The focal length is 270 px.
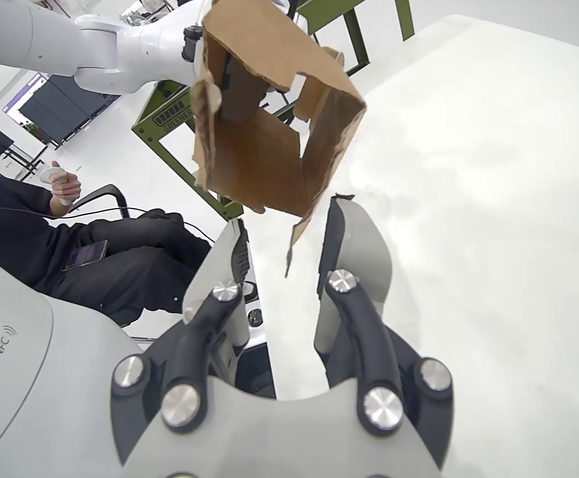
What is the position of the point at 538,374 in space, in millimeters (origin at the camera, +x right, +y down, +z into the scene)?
(208, 115, 213)

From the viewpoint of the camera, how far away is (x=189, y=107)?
0.575m

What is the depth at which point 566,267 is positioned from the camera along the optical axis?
23.6 centimetres

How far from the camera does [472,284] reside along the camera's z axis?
27.3 centimetres

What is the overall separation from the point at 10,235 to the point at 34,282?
152 mm

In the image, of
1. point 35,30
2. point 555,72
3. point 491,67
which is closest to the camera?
point 35,30

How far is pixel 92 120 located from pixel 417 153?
6258 mm

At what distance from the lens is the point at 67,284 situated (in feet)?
2.454

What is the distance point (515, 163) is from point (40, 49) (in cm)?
63.6

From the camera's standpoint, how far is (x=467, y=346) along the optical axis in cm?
25.1

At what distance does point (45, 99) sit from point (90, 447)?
6.111m

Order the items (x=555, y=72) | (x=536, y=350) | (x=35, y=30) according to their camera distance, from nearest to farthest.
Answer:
(x=536, y=350), (x=35, y=30), (x=555, y=72)

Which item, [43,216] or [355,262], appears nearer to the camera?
[355,262]

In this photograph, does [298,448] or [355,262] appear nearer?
[298,448]

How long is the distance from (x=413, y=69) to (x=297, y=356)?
564 mm

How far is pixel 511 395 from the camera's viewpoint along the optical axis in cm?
21.6

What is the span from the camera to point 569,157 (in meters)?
0.277

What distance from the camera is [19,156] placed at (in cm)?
429.7

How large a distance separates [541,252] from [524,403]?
142mm

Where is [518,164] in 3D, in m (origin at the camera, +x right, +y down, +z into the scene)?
(0.278, -0.090, 0.306)

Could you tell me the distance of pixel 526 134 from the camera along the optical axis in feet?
1.043

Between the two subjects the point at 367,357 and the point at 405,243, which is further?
the point at 405,243

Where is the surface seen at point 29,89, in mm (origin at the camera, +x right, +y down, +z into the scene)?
(-4461, -2542, 4099)
